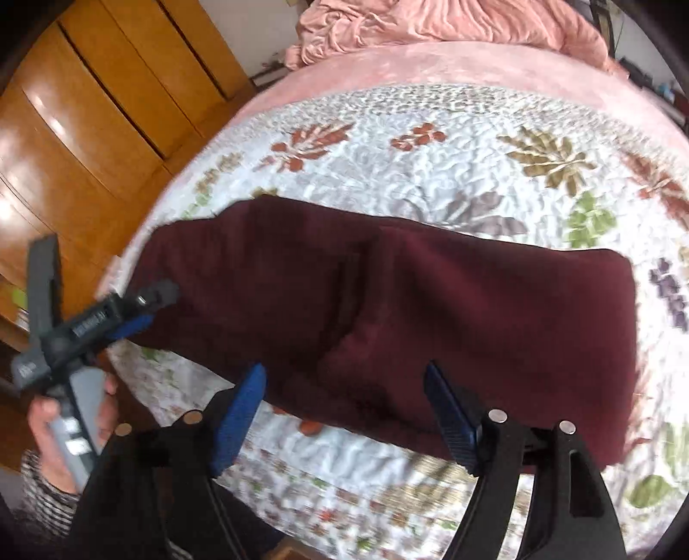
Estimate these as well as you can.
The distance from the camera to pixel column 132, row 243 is 519mm.
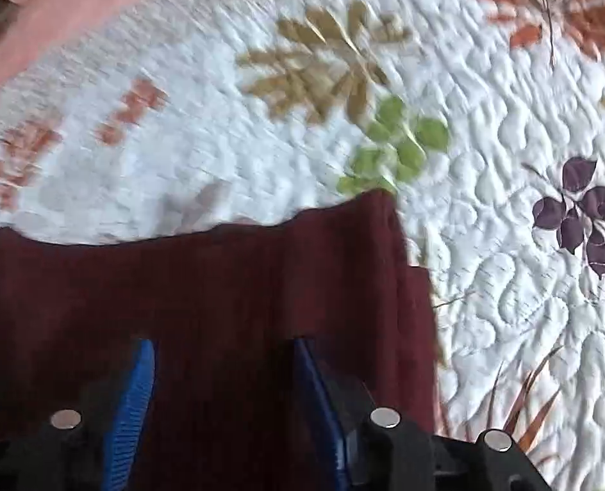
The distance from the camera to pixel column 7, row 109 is 451mm.
